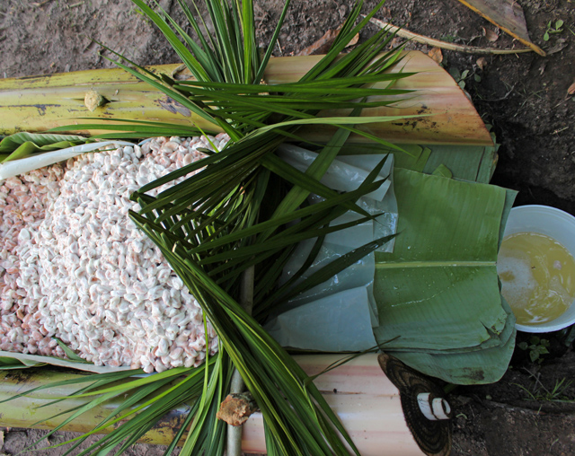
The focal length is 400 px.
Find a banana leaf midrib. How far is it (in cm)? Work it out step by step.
Position in the image: (432, 263)
Edge pixels: (375, 264), (496, 264)
Size in the image = 496 − 375 = 121 px
Actual size ≈ 22.4 cm
Distance from the camera = focal length × actual size ÷ size in the image = 400 × 22.4 ÷ 121 = 74.0 cm
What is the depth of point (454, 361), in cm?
76.2
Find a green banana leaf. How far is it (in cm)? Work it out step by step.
Position in the image: (446, 276)
Edge pixels: (442, 178), (449, 381)
Size in the image = √((449 − 442)² + (381 − 178)²) = 203 px
Actual size ≈ 37.5 cm
Distance from the camera = focal length × actual size ÷ size in the image = 400 × 37.5 ÷ 203 = 73.9 cm
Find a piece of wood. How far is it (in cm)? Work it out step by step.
Position in the image: (445, 44)
Edge pixels: (369, 21), (533, 51)
Size in the image = √((533 − 369)² + (51 − 21)²) = 167 px
Actual size ≈ 36.4 cm
Distance from the camera = focal length × actual size ÷ size in the image = 400 × 36.4 ÷ 167 = 87.2 cm
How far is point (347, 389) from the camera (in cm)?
67.9
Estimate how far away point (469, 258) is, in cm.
74.9
